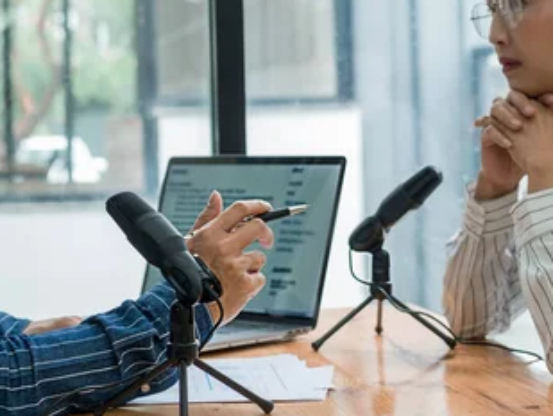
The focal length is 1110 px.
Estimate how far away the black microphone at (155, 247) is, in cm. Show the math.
Edge pixels: (108, 198), (202, 297)
Actual size parallel to the image plane ≈ 14.3 cm
Size in the image = √((202 − 108)² + (297 − 198)²) = 137 px
Depth = focal length × actual size ÷ size in the image = 1110 × 14.3 ÷ 137 = 115.9 cm
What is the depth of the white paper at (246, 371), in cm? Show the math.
Edge pixels: (133, 400), (326, 396)
Actual size parallel to the image plane ≈ 25.7 cm
Size in the image = √((326 − 133)² + (400 − 396)²) = 193 px
Depth = focal length × actual size ÷ size in the image = 1110 × 25.7 ÷ 193 = 147.8 cm
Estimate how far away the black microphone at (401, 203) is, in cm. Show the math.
Edge pixels: (353, 251), (435, 168)
Actual size parallel to the image plane ≈ 18.7 cm
Size in the image = √((435 − 353)² + (251 − 168)²) = 117 px
Depth = focal length × actual size ÷ size in the image = 1110 × 18.7 ÷ 117 = 177.4 cm
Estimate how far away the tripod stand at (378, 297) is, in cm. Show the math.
Edge pixels: (311, 343), (457, 343)
Actual size parallel to the image plane ≈ 23.5 cm
Size in the image = 457 − 311 = 146 px
Depth = focal length × actual size ÷ size in the image = 1110 × 23.5 ÷ 146 = 178.7 cm
